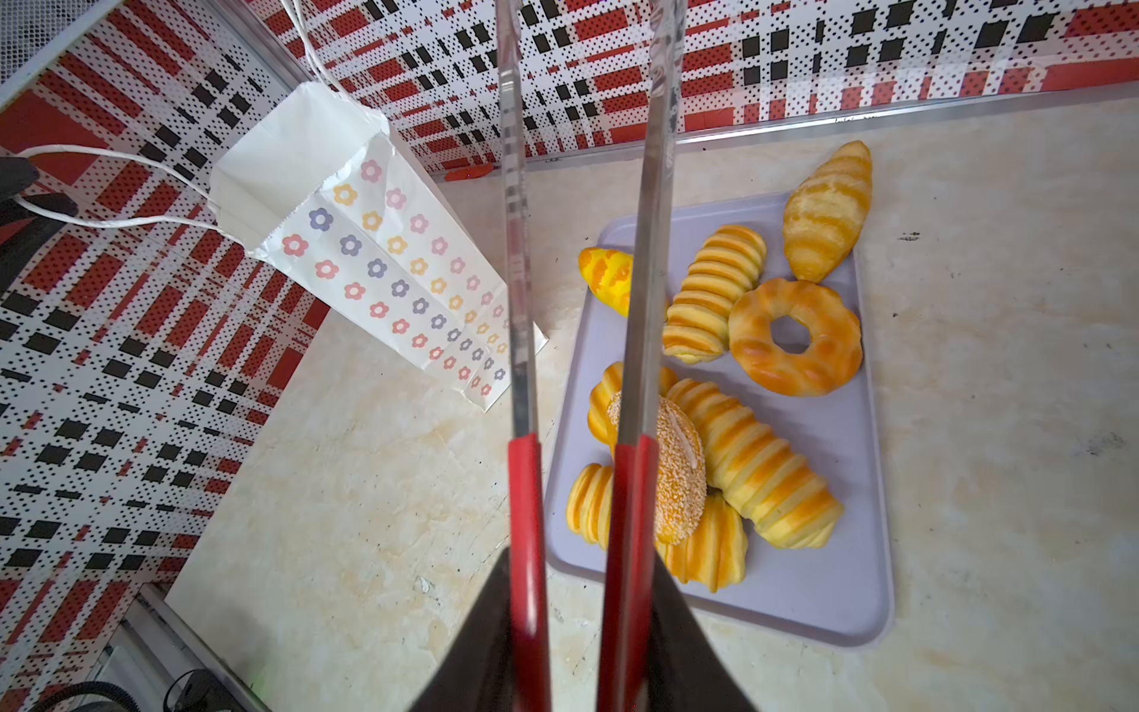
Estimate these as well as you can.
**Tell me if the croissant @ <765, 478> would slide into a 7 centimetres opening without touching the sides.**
Yes.

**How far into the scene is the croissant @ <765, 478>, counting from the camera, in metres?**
0.279 metres or so.

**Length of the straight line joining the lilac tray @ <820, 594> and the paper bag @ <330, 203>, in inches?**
Somewhere around 16.6 inches.

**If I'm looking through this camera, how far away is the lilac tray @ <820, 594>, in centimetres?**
The depth is 27.9 centimetres.

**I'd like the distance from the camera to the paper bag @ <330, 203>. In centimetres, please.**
I'd say 26.9 centimetres.

